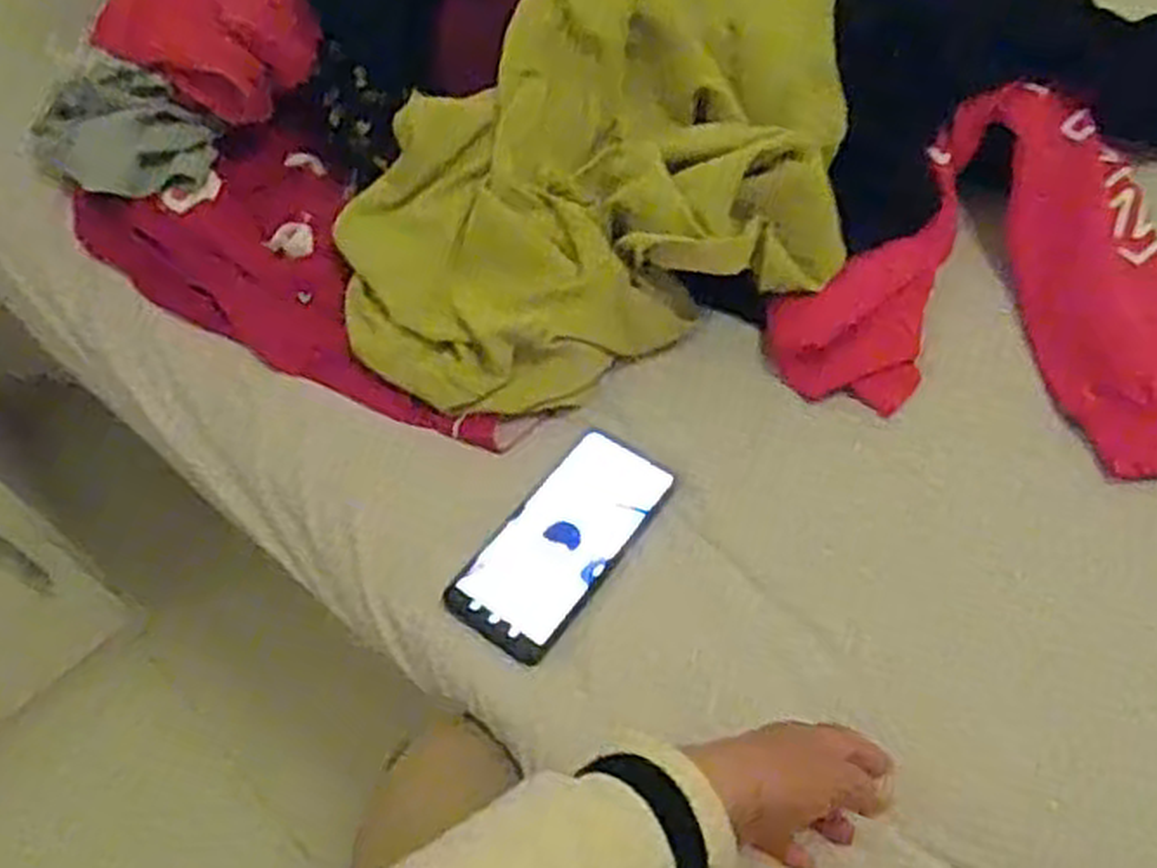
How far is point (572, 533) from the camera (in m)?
0.66
